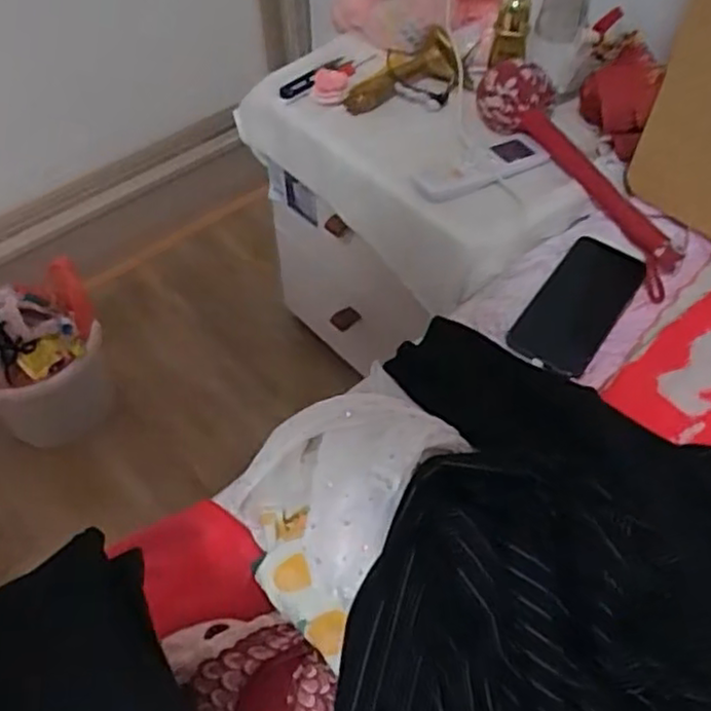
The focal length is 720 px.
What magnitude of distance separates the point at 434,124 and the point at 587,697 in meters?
0.71

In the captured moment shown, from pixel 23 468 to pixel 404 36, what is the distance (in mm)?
857

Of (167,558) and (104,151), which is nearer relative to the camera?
(167,558)

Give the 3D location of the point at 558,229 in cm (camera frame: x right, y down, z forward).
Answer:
(22.1, -13.7, 78.7)

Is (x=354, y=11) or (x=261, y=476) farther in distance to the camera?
(x=354, y=11)

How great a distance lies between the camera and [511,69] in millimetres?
852

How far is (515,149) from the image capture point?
0.83 m

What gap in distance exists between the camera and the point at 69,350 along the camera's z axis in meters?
1.00

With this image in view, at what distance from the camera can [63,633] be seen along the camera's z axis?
0.41 meters

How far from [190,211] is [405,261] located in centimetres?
79.0

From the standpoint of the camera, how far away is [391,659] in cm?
44.5

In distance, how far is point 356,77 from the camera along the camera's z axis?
98.3 cm

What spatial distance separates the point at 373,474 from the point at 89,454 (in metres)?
0.73

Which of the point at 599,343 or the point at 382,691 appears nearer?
the point at 382,691

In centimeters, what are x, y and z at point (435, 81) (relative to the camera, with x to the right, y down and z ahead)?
(10.6, -36.4, 95.9)

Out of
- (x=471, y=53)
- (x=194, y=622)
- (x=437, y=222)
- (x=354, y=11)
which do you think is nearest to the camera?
(x=194, y=622)

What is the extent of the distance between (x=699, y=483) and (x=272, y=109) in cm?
68.9

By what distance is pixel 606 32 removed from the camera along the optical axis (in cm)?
83.9

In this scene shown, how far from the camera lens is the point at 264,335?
1288 millimetres

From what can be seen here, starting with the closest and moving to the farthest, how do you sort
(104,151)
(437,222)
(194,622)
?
(194,622)
(437,222)
(104,151)

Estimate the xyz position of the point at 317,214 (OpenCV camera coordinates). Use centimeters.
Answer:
(-5.1, -19.2, 98.2)

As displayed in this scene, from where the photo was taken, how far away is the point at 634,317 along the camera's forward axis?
2.345ft

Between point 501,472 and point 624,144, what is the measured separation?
494 millimetres
